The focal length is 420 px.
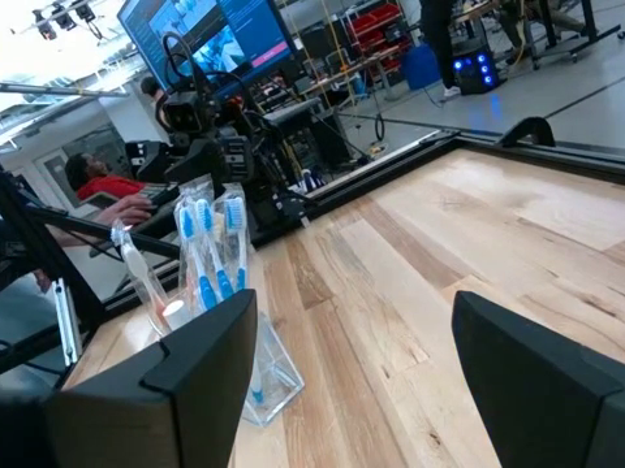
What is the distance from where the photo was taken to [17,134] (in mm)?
4452

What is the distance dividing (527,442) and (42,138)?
5.498m

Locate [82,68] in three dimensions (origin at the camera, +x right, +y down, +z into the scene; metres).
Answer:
(-2.515, -1.818, 4.572)

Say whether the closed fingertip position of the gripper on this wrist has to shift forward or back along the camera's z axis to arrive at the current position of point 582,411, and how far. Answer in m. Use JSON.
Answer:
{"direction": "back", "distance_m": 0.049}

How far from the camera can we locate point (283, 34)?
1.050 m

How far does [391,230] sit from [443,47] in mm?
5069

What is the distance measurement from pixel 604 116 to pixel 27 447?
3502 mm

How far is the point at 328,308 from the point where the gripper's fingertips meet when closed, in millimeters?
366

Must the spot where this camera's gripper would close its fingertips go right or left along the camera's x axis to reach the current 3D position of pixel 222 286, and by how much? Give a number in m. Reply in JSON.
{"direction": "left", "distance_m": 0.091}

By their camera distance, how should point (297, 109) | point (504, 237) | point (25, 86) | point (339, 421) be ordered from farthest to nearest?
point (25, 86) → point (297, 109) → point (504, 237) → point (339, 421)

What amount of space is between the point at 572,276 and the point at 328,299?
0.809 ft

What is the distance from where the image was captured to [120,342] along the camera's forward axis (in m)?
0.639

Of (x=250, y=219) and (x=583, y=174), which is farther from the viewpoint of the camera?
(x=250, y=219)

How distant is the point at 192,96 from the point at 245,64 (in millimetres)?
698

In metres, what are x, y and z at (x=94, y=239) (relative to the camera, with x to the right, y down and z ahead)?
(-0.407, 0.011, 0.782)

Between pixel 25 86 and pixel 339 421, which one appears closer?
pixel 339 421

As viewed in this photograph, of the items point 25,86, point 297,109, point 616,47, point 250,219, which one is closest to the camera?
point 250,219

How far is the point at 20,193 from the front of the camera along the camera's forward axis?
26.54 inches

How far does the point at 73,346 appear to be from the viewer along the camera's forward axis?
665 mm

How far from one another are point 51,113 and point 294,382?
523.6 centimetres

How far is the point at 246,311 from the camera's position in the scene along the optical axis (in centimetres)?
9.2

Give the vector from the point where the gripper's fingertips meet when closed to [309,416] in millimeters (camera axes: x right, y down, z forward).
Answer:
(-14, 128, 225)

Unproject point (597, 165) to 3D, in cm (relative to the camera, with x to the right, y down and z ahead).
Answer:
(31.8, -7.6, 46.2)

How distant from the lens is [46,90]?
14.616 ft

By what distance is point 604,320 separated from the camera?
0.291 metres

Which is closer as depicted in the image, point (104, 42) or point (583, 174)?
point (583, 174)

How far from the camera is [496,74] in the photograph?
15.482 ft
